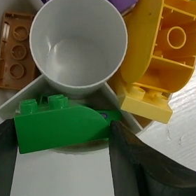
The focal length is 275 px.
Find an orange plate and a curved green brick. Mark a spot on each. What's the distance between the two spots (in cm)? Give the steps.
Orange plate: pixel (14, 50), depth ≈ 22.0 cm
Curved green brick: pixel (58, 124), depth ≈ 13.6 cm
Difference in the image plane ≈ 6.4 cm
Depth difference = 22.0 − 13.6 = 8.4 cm
Straight-line distance = √(difference in the image plane² + depth difference²) = √(6.4² + 8.4²) = 10.6 cm
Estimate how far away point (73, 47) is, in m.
0.234
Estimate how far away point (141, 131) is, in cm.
18.5
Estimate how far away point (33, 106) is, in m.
0.136
